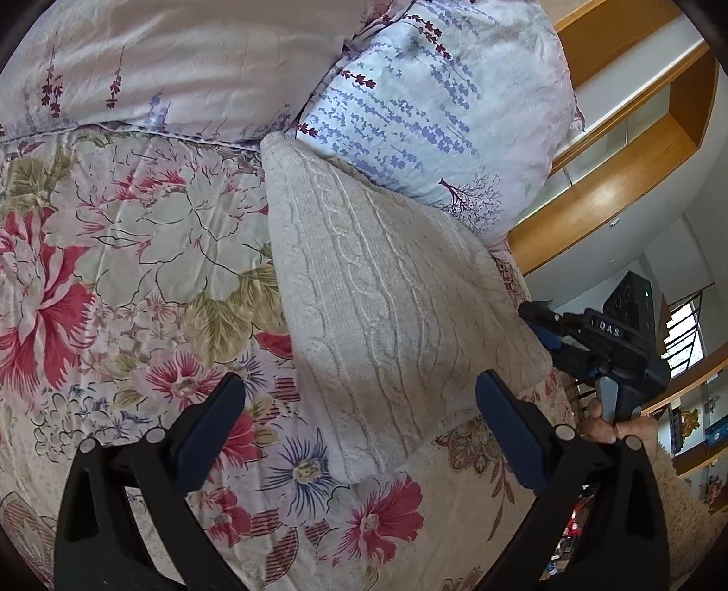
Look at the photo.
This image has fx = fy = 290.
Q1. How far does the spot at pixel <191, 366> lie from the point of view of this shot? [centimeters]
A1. around 11.5 centimeters

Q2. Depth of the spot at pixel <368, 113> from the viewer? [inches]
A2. around 8.2 inches

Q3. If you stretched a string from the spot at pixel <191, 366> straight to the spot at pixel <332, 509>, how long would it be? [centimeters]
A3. around 10.4 centimeters

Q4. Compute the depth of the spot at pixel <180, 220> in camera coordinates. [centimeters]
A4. around 14.3 centimeters

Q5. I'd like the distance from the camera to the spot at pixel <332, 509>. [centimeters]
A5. around 12.0 centimeters

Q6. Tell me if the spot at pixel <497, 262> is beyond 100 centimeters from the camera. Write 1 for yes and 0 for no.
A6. 0

